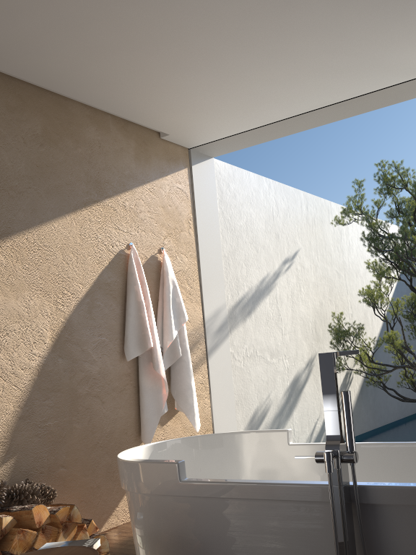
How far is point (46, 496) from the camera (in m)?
3.710
